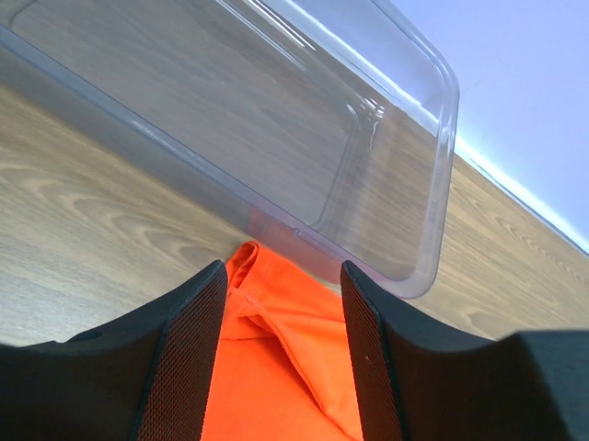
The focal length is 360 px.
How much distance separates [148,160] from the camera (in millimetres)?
276

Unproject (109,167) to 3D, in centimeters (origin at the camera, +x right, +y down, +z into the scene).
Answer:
(-13.8, -4.3, 26.3)

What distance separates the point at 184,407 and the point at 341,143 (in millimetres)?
348

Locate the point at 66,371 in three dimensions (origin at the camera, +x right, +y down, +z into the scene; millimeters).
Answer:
(-31, 20, 48)

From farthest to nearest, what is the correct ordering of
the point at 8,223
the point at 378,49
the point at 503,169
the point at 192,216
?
the point at 503,169, the point at 378,49, the point at 192,216, the point at 8,223

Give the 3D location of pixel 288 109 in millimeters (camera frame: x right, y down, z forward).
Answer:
(-9, -122, 377)

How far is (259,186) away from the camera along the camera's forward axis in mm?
327

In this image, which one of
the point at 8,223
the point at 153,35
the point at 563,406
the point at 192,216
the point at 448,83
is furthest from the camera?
the point at 448,83

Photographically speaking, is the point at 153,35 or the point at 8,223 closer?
the point at 8,223

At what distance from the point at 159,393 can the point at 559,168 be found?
0.662 meters

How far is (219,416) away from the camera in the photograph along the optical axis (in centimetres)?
24.6

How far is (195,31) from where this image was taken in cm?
34.7

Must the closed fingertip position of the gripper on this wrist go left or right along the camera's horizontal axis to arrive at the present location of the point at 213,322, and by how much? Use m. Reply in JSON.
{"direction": "left", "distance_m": 0.024}

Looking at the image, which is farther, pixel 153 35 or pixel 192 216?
pixel 153 35

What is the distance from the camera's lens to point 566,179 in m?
0.571

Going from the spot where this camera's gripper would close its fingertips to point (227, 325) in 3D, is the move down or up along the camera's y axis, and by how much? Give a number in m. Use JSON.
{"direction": "down", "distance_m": 0.053}

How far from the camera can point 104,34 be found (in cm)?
29.5

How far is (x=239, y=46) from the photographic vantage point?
0.371m

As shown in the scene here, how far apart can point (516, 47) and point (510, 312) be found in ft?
1.093

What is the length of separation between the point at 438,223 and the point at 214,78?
243 millimetres

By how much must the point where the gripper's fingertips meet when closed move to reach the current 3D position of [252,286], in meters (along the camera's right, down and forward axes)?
(-0.028, 0.030, 0.125)

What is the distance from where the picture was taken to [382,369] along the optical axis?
8.0 centimetres

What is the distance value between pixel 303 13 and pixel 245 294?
363 mm

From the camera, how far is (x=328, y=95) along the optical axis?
41.9 centimetres

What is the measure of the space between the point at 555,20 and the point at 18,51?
1.651 feet

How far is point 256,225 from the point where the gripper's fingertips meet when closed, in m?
0.142

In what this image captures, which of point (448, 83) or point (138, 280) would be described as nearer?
point (138, 280)
